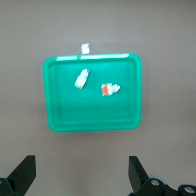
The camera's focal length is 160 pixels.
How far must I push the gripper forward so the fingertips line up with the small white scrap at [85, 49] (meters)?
about 0.394 meters
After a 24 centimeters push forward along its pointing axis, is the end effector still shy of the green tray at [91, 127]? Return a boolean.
true
